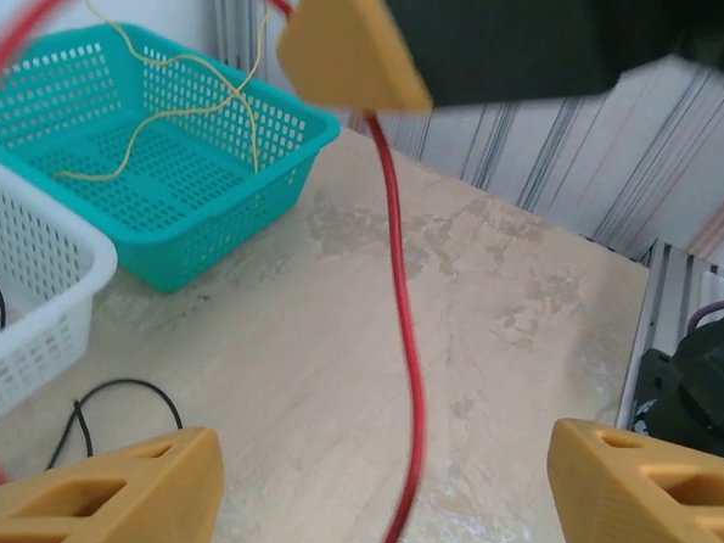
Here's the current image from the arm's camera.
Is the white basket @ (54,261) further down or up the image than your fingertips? up
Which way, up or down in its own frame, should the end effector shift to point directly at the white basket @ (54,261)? down
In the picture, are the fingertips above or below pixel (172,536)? above
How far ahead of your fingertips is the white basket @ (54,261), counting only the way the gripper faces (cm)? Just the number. 25.7
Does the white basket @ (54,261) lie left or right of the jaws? left
